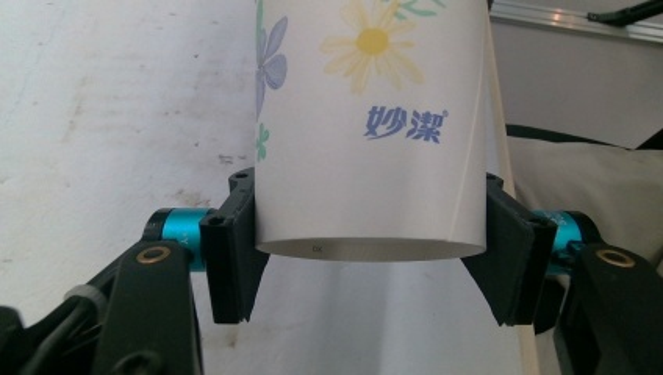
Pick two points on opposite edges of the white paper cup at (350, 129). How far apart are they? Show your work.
Real size ≈ 4.7 cm
Endpoints: (259, 128), (484, 131)
Size in the image = √((484 - 259)² + (131 - 128)²) = 225 px
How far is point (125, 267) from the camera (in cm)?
6.1
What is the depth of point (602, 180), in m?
0.330
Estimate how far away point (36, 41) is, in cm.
22.8
